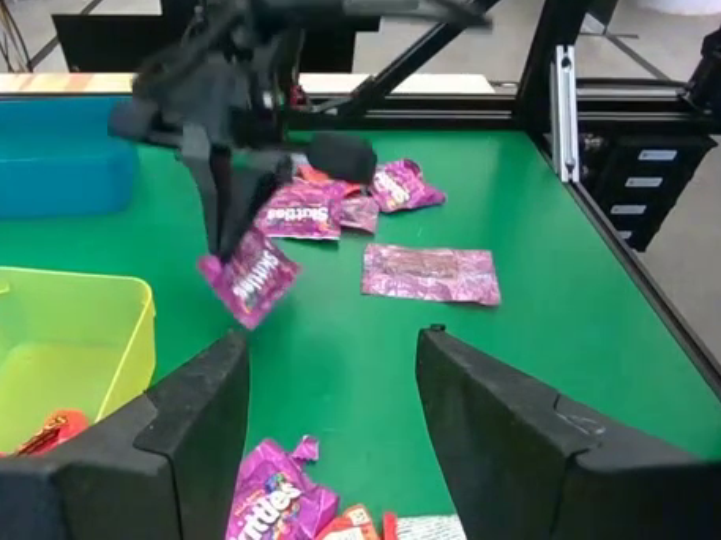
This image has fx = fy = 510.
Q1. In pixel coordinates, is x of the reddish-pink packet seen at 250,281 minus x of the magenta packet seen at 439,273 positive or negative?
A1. negative

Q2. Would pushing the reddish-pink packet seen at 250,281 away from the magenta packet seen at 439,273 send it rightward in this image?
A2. no

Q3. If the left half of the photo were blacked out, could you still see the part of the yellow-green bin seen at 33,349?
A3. no

